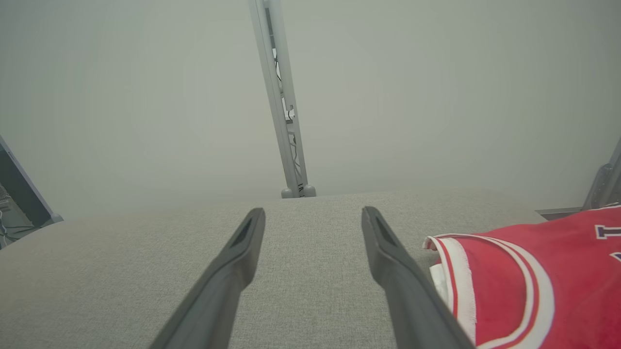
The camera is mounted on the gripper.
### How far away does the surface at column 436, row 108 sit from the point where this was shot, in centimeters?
Around 64.1 centimeters.

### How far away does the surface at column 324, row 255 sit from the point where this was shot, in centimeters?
Around 30.3 centimeters.

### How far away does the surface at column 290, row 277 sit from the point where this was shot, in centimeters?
Around 27.7 centimeters.

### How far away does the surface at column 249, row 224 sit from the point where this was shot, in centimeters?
Around 9.4 centimeters.

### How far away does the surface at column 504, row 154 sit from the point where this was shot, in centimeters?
Around 68.3 centimeters.

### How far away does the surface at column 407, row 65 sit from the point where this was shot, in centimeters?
Around 60.1 centimeters.

